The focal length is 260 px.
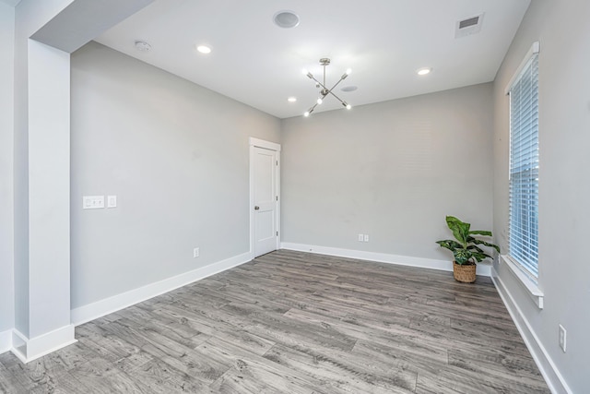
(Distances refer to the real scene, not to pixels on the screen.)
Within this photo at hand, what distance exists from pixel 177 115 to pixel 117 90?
2.37 ft

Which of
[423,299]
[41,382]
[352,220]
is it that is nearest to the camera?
[41,382]

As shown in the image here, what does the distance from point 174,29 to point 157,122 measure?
1131 millimetres

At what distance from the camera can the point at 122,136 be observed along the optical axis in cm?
286

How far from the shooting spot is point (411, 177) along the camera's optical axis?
4.32 metres

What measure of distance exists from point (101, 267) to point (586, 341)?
3714 millimetres

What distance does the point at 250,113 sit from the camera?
4684 millimetres

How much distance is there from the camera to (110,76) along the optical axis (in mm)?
2746

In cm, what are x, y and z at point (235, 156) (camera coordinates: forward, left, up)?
(437, 99, 68)

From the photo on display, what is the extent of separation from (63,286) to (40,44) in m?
1.94

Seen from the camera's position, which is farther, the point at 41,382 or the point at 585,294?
the point at 41,382

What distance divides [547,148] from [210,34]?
294 cm

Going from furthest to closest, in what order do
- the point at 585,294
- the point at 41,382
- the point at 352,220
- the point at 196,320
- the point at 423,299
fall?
the point at 352,220
the point at 423,299
the point at 196,320
the point at 41,382
the point at 585,294

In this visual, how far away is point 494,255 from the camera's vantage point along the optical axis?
12.0 feet

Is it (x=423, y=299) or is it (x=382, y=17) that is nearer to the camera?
(x=382, y=17)

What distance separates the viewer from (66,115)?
2186 mm

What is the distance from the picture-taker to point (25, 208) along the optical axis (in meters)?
2.03

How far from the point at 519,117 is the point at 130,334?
163 inches

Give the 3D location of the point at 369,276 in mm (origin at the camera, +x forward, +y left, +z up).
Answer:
(3865, -1098, -1173)

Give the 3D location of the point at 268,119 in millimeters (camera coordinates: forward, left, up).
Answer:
(5176, 520, 1534)

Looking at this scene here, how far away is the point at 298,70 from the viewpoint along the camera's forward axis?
10.8ft

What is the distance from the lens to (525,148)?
2.35 meters

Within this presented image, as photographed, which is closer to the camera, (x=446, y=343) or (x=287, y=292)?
(x=446, y=343)
